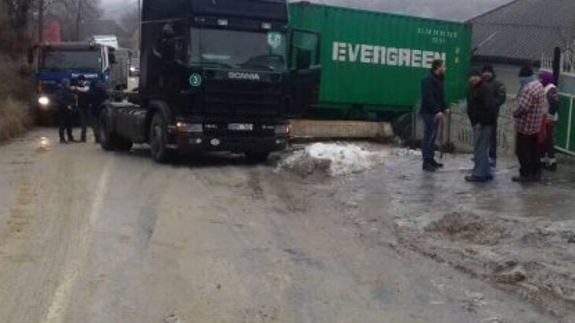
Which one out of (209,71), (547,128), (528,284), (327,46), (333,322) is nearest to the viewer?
(333,322)

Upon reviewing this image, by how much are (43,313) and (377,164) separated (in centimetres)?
1025

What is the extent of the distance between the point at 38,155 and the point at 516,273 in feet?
43.8

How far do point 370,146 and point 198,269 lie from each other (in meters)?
12.2

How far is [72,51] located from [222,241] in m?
20.5

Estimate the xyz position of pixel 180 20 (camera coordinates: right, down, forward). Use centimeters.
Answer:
(-204, -270, 1695)

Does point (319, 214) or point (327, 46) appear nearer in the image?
point (319, 214)

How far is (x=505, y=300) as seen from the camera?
767 centimetres

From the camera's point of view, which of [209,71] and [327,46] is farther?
[327,46]

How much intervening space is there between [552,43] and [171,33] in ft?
70.9

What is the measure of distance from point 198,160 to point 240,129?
69.0 inches

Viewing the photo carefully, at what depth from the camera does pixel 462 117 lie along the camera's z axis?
845 inches

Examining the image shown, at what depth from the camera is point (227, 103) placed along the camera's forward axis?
56.3 feet

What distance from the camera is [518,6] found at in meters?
39.6

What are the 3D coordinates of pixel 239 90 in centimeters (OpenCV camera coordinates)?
(-93, -136, 1720)

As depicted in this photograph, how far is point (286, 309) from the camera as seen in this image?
23.4 feet

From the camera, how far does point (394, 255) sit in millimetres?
9421

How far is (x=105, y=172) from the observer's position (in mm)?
16347

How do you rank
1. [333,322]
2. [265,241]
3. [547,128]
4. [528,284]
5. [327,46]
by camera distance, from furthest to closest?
[327,46], [547,128], [265,241], [528,284], [333,322]

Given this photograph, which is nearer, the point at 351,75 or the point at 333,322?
the point at 333,322

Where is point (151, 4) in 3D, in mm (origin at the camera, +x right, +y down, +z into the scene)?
(-2795, -3220, 18239)

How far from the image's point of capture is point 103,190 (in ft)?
45.1

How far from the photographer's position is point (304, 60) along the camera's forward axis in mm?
18028
